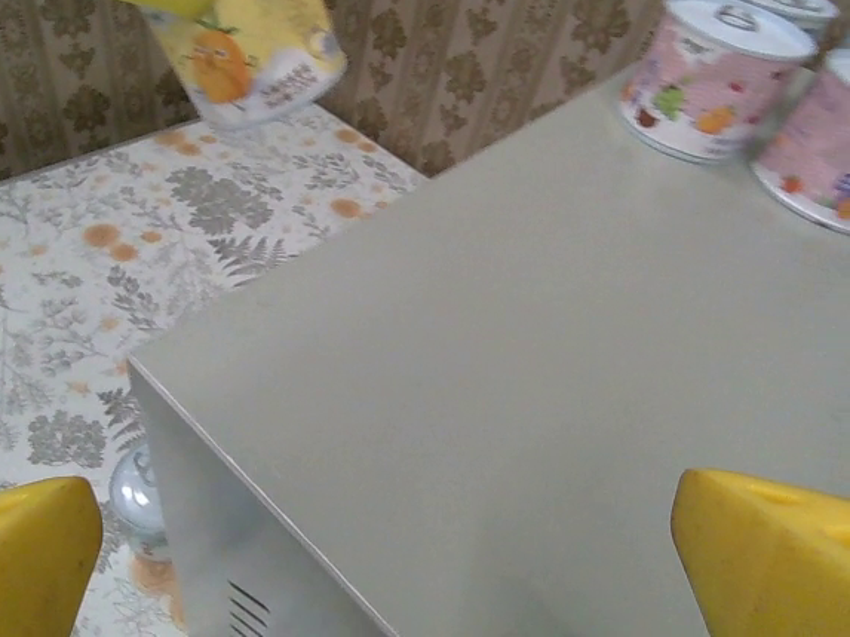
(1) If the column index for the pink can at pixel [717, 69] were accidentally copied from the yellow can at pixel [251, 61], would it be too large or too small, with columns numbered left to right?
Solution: too small
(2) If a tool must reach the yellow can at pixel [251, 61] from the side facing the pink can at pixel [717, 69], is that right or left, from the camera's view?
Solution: right
